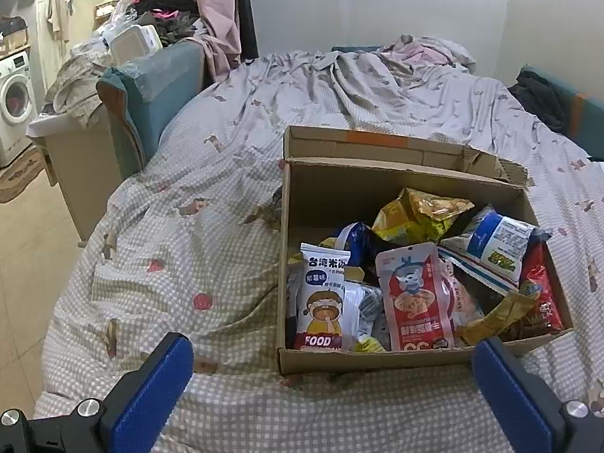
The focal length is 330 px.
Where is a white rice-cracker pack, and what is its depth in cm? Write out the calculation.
Location: (325, 296)
Opposite edges: (299, 296), (344, 299)
Apparent span = sqrt((344 - 299)**2 + (299 - 296)**2) = 45 px
Physical span ~ 3.7 cm
Depth = focal length * physical span / apparent span = 330 * 3.7 / 45 = 27.1 cm
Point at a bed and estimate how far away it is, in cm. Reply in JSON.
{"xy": [234, 436], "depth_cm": 22.3}
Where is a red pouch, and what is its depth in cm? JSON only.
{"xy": [419, 299], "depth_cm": 29.0}
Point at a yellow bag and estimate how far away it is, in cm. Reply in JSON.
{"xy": [419, 216], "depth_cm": 31.4}
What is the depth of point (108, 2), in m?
1.986
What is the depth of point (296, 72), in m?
1.135
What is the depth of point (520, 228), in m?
0.291
